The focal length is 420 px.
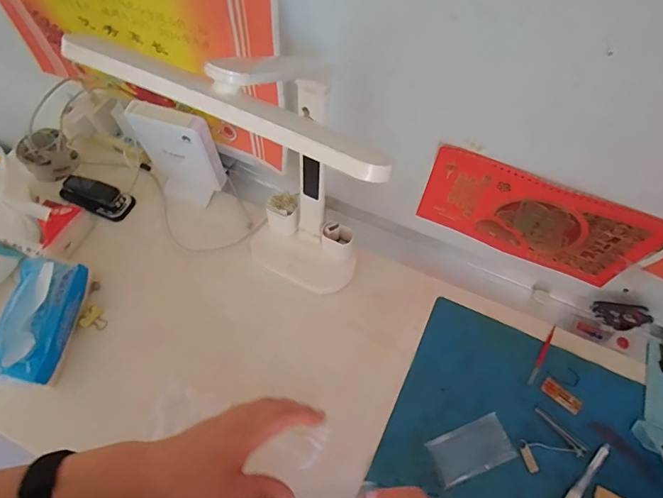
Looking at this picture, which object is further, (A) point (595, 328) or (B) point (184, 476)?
(A) point (595, 328)

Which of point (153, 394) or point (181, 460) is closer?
point (181, 460)

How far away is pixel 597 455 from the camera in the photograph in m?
0.533

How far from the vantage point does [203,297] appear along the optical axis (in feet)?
2.033

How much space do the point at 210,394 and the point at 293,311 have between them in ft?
0.528

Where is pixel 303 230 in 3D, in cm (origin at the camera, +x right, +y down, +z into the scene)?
(-4.4, -2.9, 65.7)

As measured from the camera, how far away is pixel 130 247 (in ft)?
2.208

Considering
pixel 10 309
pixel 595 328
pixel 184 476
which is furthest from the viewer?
pixel 595 328

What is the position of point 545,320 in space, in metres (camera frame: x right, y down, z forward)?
(0.328, 0.109, 0.639)

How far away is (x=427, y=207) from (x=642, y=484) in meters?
0.431

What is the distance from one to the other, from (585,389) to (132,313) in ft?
2.138

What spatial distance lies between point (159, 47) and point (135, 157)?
0.194 metres

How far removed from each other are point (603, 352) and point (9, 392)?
2.762ft

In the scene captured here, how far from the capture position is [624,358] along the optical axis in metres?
0.604

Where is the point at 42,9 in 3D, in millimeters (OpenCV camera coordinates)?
(-417, -345, 604)

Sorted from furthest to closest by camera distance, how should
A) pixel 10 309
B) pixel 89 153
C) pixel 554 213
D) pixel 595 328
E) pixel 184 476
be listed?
pixel 89 153 → pixel 595 328 → pixel 10 309 → pixel 554 213 → pixel 184 476

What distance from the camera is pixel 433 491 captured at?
1.706 feet

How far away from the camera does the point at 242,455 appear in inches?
14.03

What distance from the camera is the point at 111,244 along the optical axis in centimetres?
68.1

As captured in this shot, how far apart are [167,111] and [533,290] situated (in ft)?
1.980

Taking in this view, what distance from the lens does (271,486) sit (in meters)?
0.357

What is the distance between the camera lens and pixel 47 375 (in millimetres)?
556

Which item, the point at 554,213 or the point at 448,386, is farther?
the point at 448,386
